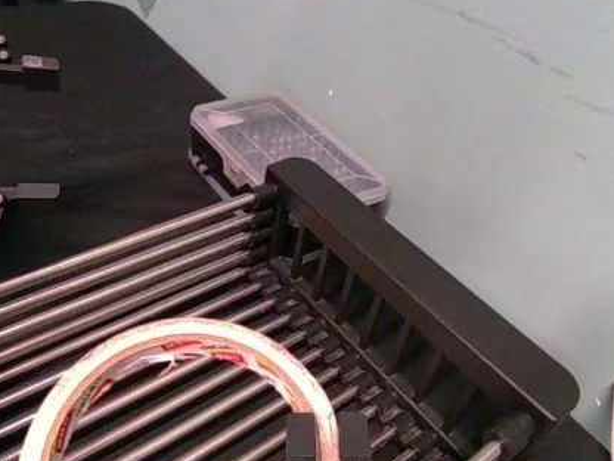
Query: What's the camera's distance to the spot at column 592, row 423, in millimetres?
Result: 350
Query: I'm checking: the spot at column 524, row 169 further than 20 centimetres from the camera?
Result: yes
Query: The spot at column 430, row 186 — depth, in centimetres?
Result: 41.2
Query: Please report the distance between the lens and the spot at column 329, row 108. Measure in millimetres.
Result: 482
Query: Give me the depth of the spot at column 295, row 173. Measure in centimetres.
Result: 36.1
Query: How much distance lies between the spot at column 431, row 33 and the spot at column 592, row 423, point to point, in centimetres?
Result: 26.2
